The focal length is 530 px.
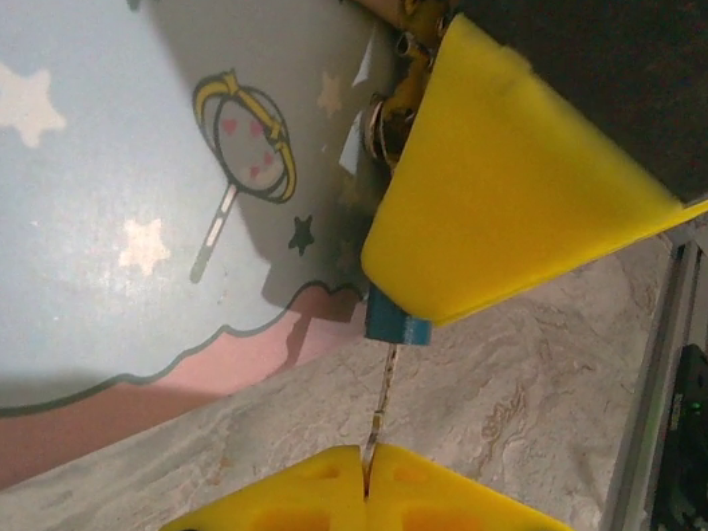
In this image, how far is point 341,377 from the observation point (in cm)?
23.4

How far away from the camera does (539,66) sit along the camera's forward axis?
2.47 inches

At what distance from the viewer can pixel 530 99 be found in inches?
2.46

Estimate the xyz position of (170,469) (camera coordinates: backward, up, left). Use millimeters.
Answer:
(-175, -69, 62)

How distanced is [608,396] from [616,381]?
0.021m

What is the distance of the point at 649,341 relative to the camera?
0.428 meters

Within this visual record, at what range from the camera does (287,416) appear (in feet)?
0.689

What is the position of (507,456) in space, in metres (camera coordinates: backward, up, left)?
(-0.270, -0.100, -0.080)

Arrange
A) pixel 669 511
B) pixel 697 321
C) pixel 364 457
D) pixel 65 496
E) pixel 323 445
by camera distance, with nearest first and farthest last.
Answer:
1. pixel 364 457
2. pixel 65 496
3. pixel 323 445
4. pixel 669 511
5. pixel 697 321

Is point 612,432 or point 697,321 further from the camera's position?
point 697,321

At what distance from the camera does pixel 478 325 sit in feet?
1.012

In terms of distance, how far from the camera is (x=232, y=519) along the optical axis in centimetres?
6.6

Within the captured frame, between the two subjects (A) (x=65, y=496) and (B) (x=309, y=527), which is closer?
(B) (x=309, y=527)

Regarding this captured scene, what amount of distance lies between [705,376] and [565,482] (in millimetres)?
233

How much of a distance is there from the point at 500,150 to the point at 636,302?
0.448m

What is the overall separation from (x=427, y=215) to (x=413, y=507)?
0.040m

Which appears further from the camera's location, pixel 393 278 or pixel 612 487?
pixel 612 487

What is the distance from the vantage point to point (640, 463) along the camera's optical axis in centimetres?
33.8

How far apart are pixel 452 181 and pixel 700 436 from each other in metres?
0.400

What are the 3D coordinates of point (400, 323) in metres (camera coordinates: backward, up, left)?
(-0.087, -0.010, -0.008)

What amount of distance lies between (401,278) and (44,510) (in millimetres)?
139

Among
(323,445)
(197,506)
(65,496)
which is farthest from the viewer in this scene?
(323,445)

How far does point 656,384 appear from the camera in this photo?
1.313 feet
